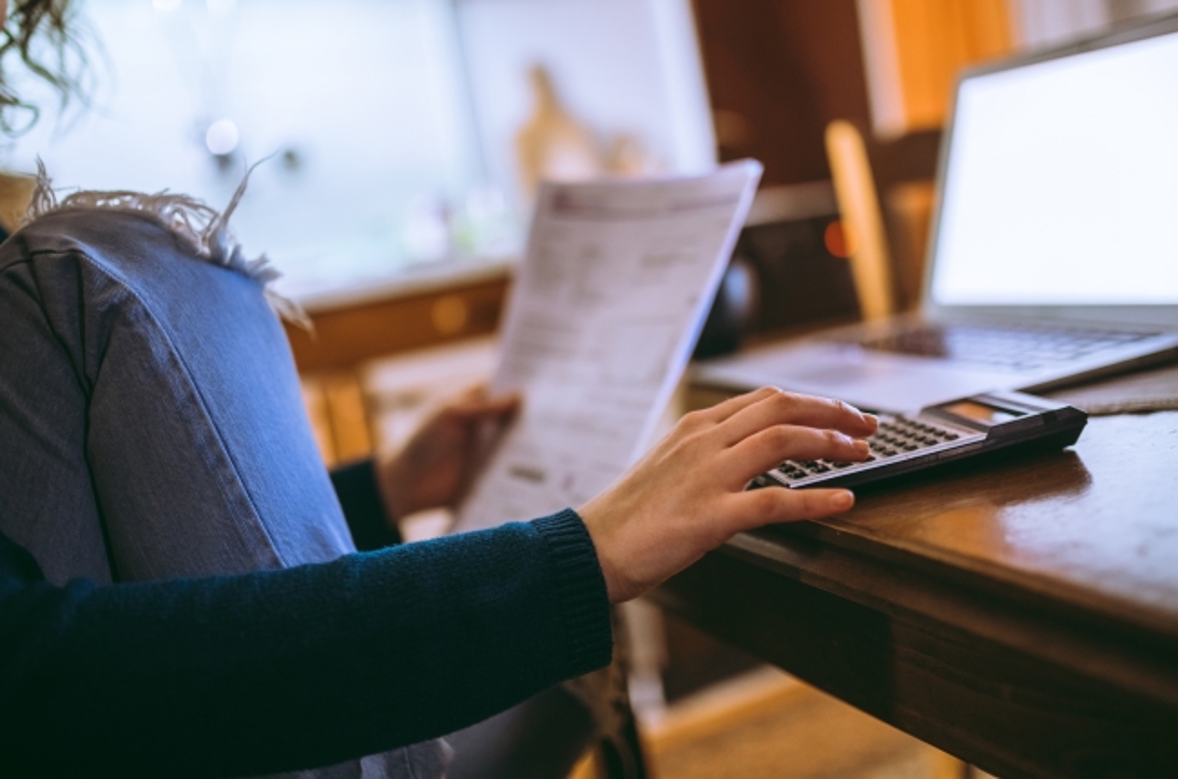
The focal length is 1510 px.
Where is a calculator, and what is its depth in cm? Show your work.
Position in the image: (941, 439)
Edges: (749, 486), (1086, 413)
Span in the image = √((1086 − 749)² + (486 − 413)²) = 345 px
True span ≈ 17.6 cm
Depth = focal length × true span ÷ span in the image = 1510 × 17.6 ÷ 345 = 77.0 cm
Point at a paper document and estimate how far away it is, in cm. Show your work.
Position in the image: (604, 332)
Edges: (495, 524), (680, 180)
Span in the image = √((680 − 495)² + (524 − 180)²) = 391 px
True span ≈ 27.3 cm
Depth = focal length × true span ÷ span in the image = 1510 × 27.3 ÷ 391 = 105.4 cm
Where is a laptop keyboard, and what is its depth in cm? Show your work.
Position in the image: (1001, 343)
Edges: (859, 343), (1149, 336)
Span in the image = √((1149 − 859)² + (343 − 336)²) = 290 px
True span ≈ 20.1 cm
Depth = focal length × true span ÷ span in the image = 1510 × 20.1 ÷ 290 = 104.7 cm
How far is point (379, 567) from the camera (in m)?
0.723
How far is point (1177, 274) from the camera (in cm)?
96.9
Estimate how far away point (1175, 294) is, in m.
0.970
